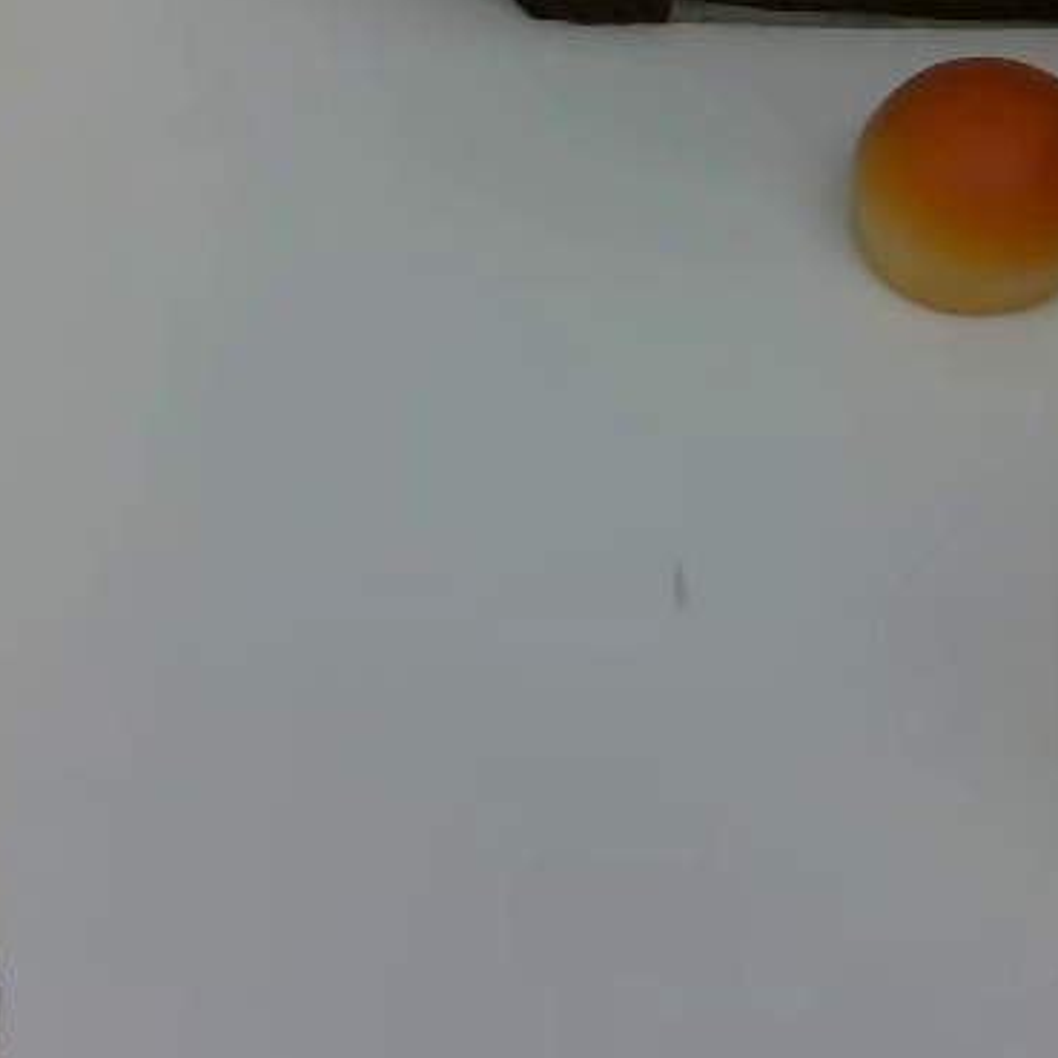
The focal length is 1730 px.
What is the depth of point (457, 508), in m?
0.427
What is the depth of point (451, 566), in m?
0.418
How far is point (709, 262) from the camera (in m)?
0.475
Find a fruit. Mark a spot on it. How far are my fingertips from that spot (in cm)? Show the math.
Where the fingertips would meet: at (538, 824), depth ≈ 12.4 cm
Fruit: at (984, 184), depth ≈ 44.0 cm
Forward = object depth - fingertip depth = 44.0 - 12.4 = 31.6 cm
Right of the fingertips ≈ 12.1 cm
Down from the fingertips ≈ -8.4 cm
Straight-line distance = √(forward² + right² + down²) = √(31.6² + 12.1² + (-8.4)²) = 34.9 cm
